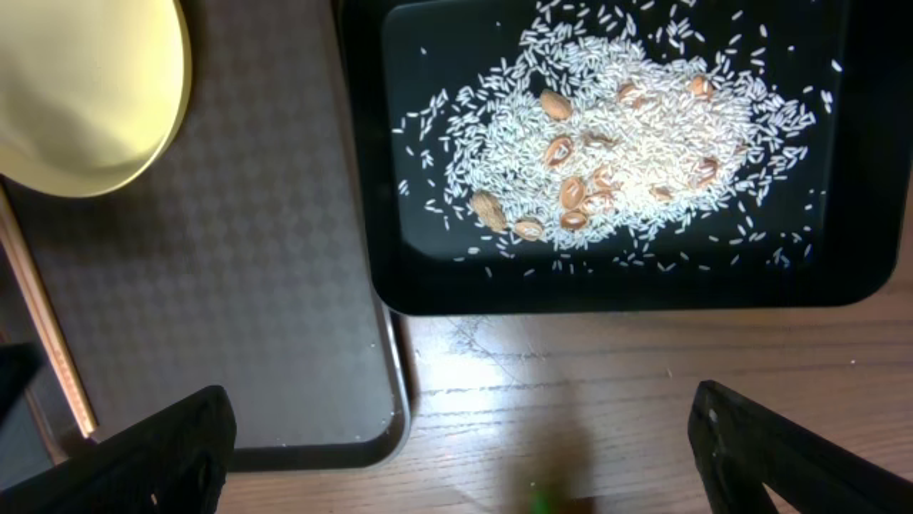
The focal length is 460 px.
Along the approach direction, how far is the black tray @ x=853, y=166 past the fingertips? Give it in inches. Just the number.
6.9
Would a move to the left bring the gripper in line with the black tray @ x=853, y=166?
no
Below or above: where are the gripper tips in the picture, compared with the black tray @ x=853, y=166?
below
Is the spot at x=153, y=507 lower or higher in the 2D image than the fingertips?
lower
